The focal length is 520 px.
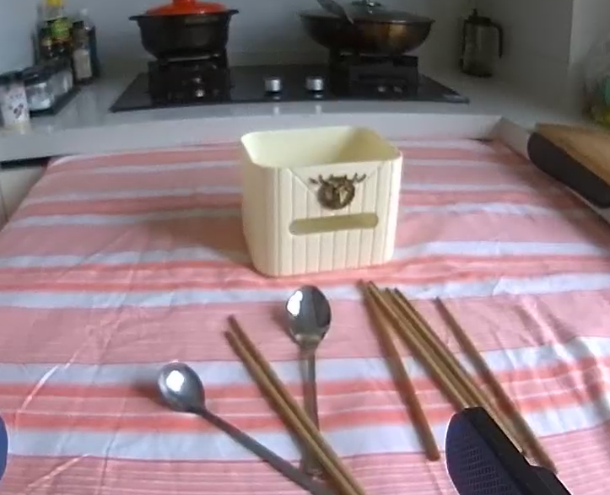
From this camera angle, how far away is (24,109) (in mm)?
886

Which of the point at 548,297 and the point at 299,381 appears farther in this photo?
the point at 548,297

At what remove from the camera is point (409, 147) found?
3.022ft

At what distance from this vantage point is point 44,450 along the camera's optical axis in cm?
32.9

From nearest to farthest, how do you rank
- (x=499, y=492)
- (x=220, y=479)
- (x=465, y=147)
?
(x=499, y=492)
(x=220, y=479)
(x=465, y=147)

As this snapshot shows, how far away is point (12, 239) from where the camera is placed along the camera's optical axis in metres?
0.600

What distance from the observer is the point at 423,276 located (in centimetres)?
55.9

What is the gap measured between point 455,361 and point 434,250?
192mm

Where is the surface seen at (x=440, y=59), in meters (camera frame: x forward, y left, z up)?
(1.468, -0.422, 0.561)

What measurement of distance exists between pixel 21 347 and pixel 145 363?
0.419 ft

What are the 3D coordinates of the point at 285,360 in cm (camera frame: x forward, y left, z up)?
(43.9, 1.5, -9.6)

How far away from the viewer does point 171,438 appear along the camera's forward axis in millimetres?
355

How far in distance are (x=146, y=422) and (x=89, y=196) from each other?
0.461 m

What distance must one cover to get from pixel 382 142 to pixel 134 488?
435 mm

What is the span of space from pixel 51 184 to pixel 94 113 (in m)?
0.251

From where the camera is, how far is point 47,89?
95.6 centimetres

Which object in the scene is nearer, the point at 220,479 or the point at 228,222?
the point at 220,479

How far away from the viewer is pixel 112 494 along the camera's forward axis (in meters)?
0.304

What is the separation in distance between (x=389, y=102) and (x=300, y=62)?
1.629 feet

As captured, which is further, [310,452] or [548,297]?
[548,297]

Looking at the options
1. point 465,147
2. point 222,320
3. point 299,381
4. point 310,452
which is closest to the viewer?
point 310,452

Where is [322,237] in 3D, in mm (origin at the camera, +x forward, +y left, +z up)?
(540, -18, 10)

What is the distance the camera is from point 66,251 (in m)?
0.580
